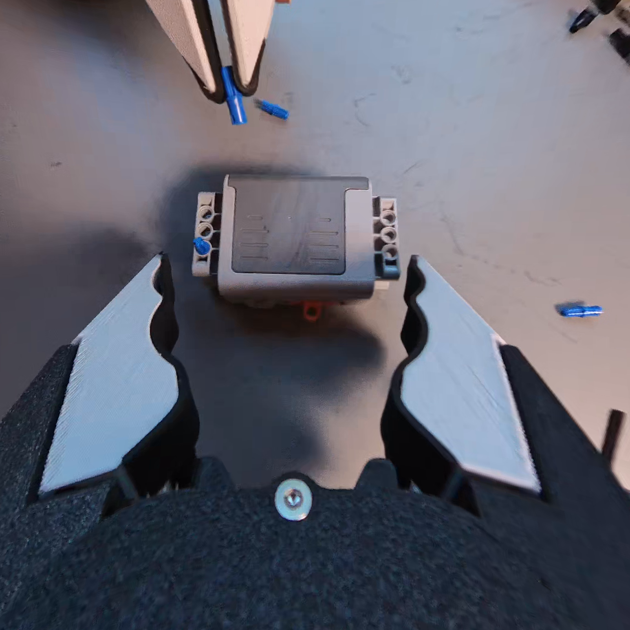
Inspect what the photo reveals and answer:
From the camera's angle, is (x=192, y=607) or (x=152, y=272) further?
(x=152, y=272)

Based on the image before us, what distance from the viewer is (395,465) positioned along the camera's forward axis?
0.261 ft

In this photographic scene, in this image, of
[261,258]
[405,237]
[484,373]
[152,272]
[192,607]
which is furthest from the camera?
[405,237]

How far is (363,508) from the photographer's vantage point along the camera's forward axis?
5.4 centimetres

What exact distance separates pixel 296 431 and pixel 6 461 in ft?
0.361

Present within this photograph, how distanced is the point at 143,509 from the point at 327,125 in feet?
0.624

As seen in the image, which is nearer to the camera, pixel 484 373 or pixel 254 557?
pixel 254 557

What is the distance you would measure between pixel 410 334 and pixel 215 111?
0.164m

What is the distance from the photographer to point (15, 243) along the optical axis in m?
0.155

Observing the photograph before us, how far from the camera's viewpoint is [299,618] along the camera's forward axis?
0.144 ft

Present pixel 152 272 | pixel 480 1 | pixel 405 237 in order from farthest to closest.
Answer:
pixel 480 1 > pixel 405 237 > pixel 152 272

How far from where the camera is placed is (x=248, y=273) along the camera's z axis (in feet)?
0.428

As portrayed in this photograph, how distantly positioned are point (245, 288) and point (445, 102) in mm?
162

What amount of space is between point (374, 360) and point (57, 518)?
0.130m

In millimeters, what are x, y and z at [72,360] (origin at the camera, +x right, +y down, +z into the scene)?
(-61, 11, 79)

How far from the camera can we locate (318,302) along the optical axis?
0.159 meters

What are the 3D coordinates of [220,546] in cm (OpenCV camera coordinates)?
(-1.4, 3.2, 4.9)

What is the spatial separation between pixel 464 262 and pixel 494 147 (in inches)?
2.82

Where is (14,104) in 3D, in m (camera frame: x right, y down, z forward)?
(-0.170, -0.119, 0.164)

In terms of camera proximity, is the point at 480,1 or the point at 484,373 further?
the point at 480,1

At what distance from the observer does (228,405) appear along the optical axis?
0.505 feet

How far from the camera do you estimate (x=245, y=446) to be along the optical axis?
152 mm

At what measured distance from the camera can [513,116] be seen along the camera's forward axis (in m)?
0.188
